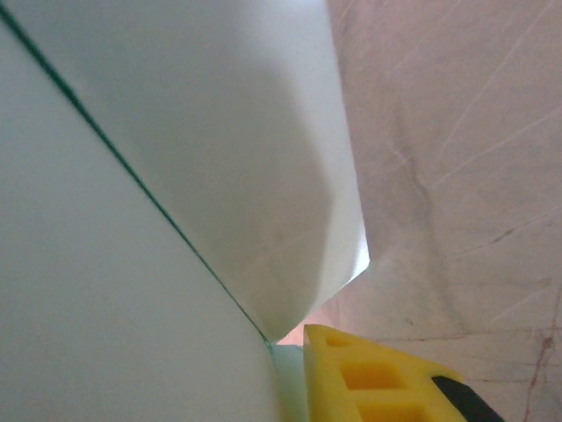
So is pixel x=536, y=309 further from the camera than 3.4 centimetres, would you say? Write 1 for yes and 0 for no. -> 1
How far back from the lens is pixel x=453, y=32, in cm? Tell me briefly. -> Depth: 9.1 centimetres.
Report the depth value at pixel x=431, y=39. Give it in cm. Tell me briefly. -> Depth: 9.5 centimetres.
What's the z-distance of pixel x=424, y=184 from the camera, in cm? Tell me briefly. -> About 9.5 centimetres from the camera.
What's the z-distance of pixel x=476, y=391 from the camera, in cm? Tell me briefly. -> I'd say 8.2 centimetres.
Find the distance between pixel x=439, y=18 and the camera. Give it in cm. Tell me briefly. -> Roughly 9.4 centimetres.
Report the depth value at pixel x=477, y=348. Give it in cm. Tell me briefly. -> Around 8.2 centimetres.
